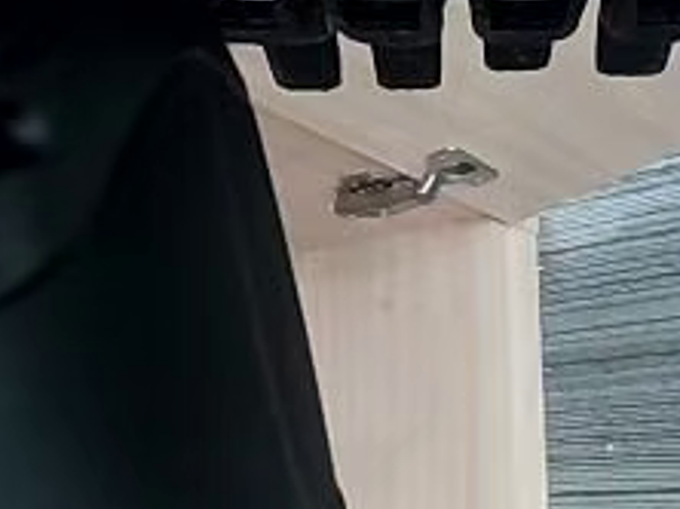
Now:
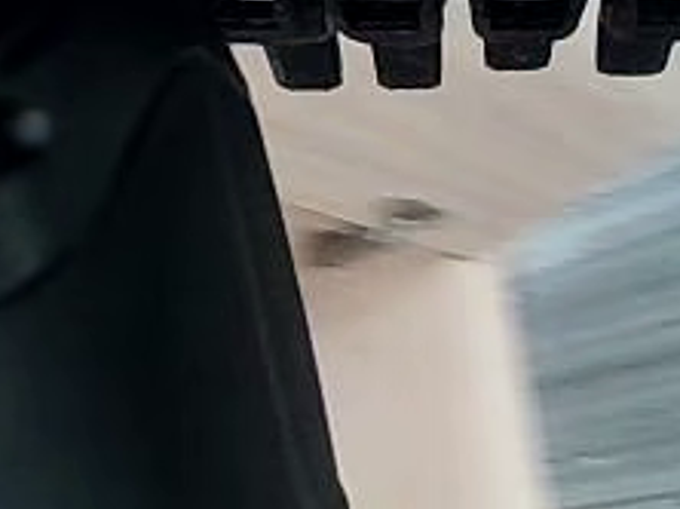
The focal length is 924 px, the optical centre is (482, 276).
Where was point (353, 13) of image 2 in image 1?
on the gripper
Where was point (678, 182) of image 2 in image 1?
out of view
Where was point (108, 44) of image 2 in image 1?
on the gripper
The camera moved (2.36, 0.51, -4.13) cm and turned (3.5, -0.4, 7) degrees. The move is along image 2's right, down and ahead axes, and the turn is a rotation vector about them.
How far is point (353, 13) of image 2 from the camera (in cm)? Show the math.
Same point in image 1: it moves with the camera, so can't triangulate
Depth by eye ≈ 11.1 cm
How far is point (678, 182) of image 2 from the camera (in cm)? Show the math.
Same point in image 1: out of view, so can't triangulate
Depth by eye ≈ 68.3 cm
